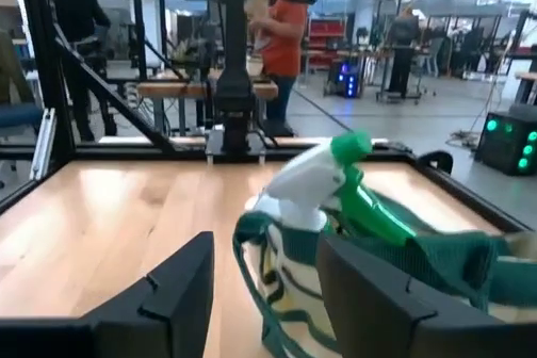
The bag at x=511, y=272 closer than 8 in to the fingertips? Reply YES or NO.
Answer: YES
